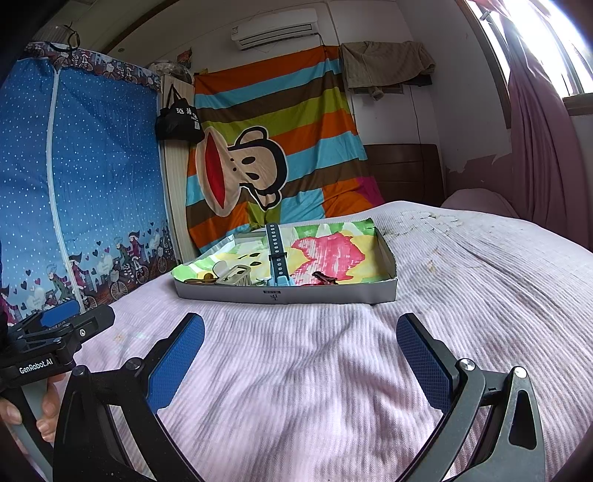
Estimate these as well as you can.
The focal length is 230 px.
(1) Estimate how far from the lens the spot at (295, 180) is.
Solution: Relative to the camera, the spot at (295, 180) sits at a depth of 151.0 centimeters.
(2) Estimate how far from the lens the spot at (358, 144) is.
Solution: Relative to the camera, the spot at (358, 144) sits at a depth of 150.4 centimeters.
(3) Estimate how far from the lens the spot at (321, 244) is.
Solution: Relative to the camera, the spot at (321, 244) sits at a depth of 47.7 centimeters.
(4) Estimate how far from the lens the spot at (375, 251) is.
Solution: Relative to the camera, the spot at (375, 251) sits at a depth of 41.0 centimeters.
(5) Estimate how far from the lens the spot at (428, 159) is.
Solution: Relative to the camera, the spot at (428, 159) sits at a depth of 146.7 centimeters.
